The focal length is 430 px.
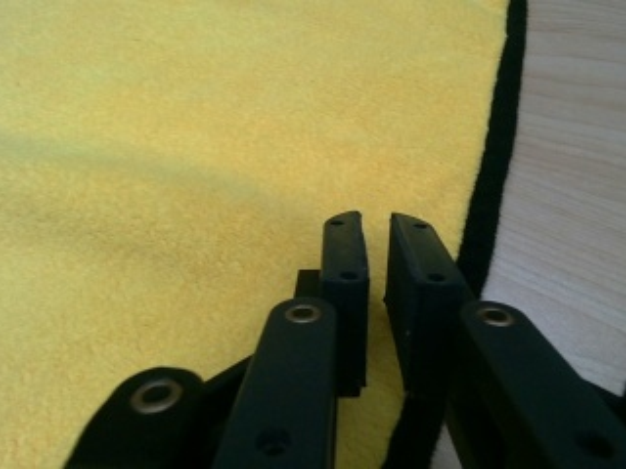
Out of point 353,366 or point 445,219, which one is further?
point 445,219

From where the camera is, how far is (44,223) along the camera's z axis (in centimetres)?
13.6

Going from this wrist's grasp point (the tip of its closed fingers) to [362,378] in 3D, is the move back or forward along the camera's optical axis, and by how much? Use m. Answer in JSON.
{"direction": "back", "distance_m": 0.027}

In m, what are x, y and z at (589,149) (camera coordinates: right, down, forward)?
(0.100, -0.031, 0.146)

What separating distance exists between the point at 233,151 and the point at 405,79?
2.85 inches

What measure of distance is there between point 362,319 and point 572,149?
116 mm

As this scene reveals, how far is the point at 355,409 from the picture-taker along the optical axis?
0.310 feet

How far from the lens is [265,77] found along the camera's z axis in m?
0.163

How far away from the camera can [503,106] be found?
15.6 centimetres

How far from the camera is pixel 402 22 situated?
0.587 feet

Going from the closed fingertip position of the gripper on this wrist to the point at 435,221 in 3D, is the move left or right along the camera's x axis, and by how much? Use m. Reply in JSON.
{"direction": "right", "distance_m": 0.023}

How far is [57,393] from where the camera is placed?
0.370ft

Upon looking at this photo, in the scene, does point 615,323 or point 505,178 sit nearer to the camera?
point 615,323

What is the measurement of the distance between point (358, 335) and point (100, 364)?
0.064m

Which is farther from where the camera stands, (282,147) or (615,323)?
(282,147)

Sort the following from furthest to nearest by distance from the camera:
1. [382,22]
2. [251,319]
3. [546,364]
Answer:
[382,22] > [251,319] > [546,364]

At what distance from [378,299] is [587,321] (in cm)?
6.3

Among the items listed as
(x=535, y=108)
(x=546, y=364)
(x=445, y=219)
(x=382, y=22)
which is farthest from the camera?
(x=382, y=22)

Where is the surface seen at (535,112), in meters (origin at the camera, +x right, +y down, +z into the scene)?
(0.084, -0.046, 0.154)

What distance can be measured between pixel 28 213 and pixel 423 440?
0.133 m

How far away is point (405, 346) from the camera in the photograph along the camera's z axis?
8.2 centimetres

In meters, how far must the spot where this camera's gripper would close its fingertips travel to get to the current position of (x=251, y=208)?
0.045

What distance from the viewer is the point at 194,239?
131mm

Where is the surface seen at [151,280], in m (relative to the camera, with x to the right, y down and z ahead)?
(-0.047, 0.014, 0.127)

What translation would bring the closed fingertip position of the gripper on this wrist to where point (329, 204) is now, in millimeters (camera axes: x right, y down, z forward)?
(-10, -18, 24)

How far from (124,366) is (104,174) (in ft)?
0.228

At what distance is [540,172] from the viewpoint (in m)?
0.141
